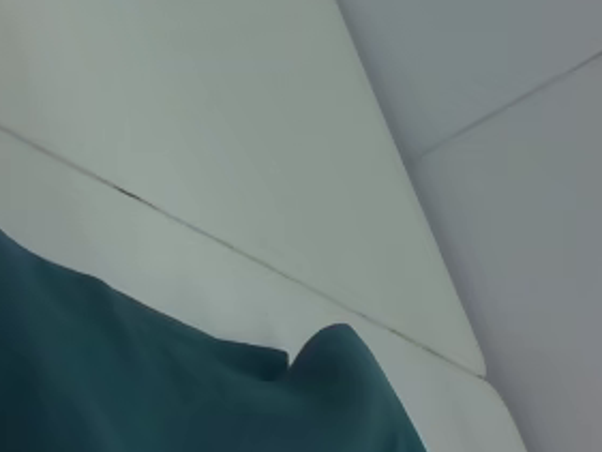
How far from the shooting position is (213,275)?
1.986ft

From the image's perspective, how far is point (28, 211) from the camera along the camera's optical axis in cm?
48.3

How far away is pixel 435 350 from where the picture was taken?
867 millimetres

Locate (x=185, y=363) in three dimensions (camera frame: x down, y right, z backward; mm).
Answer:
(53, -45, -507)

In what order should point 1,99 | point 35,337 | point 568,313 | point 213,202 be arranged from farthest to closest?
point 568,313
point 213,202
point 1,99
point 35,337

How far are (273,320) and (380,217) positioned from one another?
0.28 metres

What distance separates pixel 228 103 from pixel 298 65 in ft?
0.59

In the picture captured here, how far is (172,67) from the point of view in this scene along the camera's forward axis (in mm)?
691

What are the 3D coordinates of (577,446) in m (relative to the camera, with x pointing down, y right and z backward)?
(0.151, 0.187, -0.933)

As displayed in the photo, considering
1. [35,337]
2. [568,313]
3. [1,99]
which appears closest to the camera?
[35,337]

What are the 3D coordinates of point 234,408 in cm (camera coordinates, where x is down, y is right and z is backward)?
(7.0, -2.6, -50.5)

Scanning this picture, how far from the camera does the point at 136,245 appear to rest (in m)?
0.55

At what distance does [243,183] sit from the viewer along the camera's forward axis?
2.300 feet

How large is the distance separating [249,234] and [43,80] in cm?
16.5

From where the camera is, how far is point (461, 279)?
1.00 m

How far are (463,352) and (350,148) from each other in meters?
0.16

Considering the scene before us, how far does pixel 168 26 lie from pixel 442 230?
367mm

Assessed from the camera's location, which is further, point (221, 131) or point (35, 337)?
point (221, 131)

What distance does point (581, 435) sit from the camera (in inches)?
36.71

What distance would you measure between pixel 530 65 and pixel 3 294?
68.6cm

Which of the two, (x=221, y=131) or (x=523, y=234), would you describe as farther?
(x=523, y=234)

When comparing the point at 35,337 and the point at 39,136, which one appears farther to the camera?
the point at 39,136

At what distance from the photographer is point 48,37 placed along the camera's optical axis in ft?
1.88
